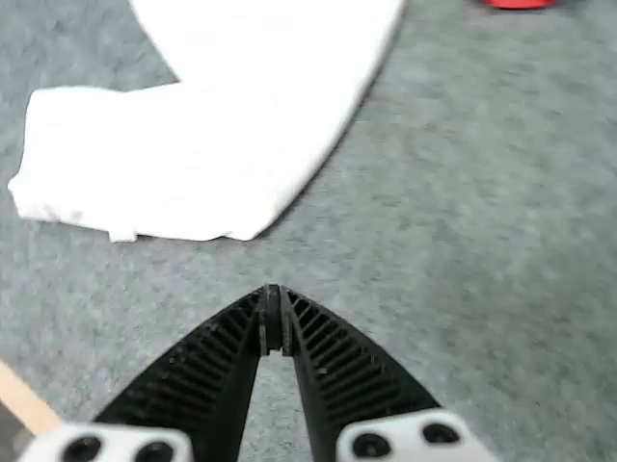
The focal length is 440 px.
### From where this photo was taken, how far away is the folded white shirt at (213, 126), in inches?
About 9.3 in.

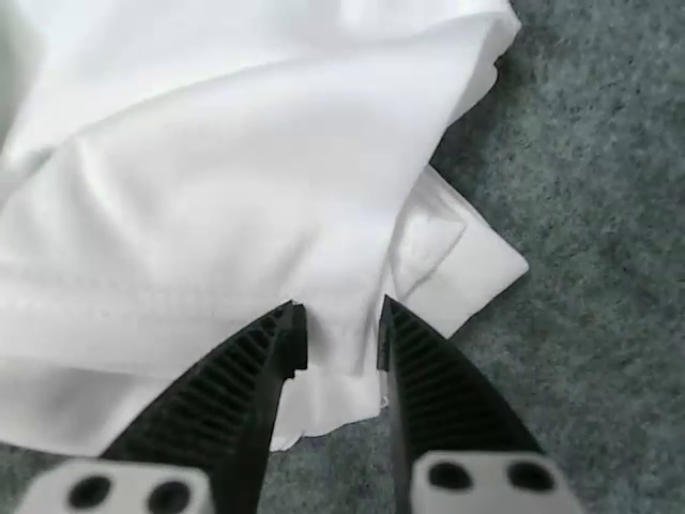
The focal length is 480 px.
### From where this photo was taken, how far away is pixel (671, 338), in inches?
About 5.4 in.

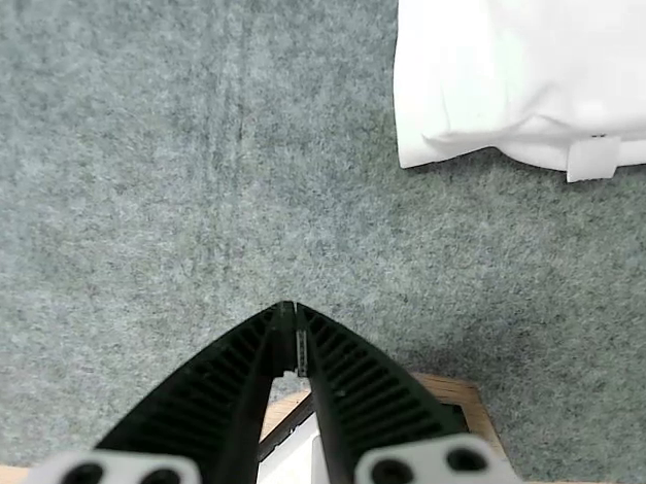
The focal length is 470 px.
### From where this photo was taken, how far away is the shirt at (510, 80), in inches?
About 6.1 in.

